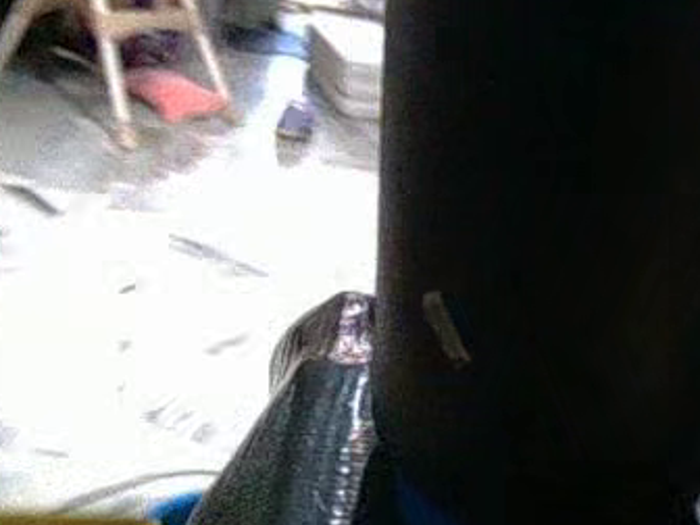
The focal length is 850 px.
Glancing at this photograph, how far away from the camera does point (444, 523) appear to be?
62 millimetres

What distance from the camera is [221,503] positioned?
0.205 ft

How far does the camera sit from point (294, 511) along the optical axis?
58 mm

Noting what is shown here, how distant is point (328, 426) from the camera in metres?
0.064

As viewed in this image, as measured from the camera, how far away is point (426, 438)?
0.197ft

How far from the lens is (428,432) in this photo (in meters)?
0.060
